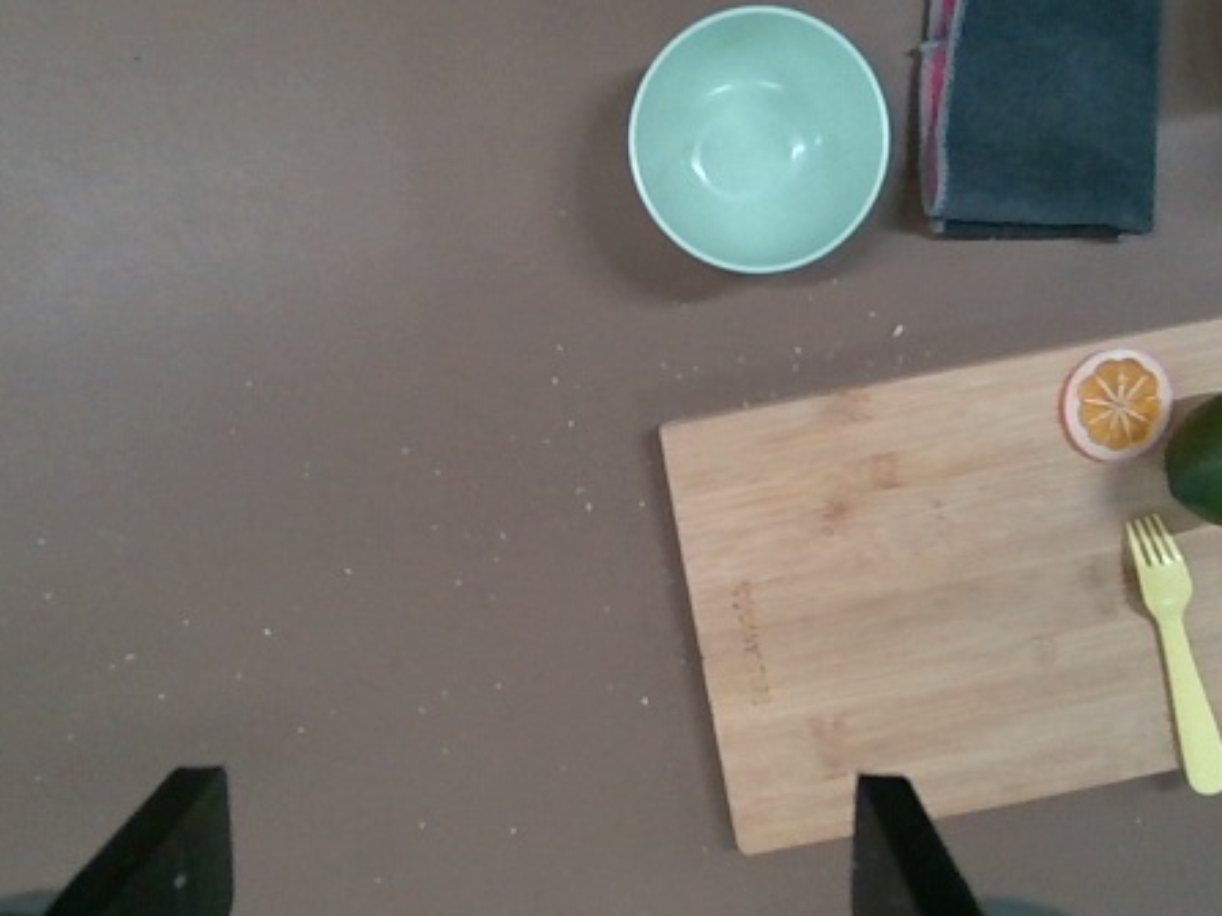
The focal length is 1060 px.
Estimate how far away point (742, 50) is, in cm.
49.7
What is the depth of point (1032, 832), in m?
0.58
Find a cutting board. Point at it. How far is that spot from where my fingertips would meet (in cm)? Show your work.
Where the fingertips would meet: pixel (552, 800), depth ≈ 16.4 cm
Cutting board: pixel (922, 613), depth ≈ 55.2 cm
Forward = object depth − fingertip depth = 55.2 − 16.4 = 38.8 cm
Right of the fingertips ≈ 16.8 cm
Down from the fingertips ≈ 4.4 cm
Straight-line distance = √(forward² + right² + down²) = √(38.8² + 16.8² + 4.4²) = 42.5 cm
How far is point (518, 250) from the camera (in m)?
0.54
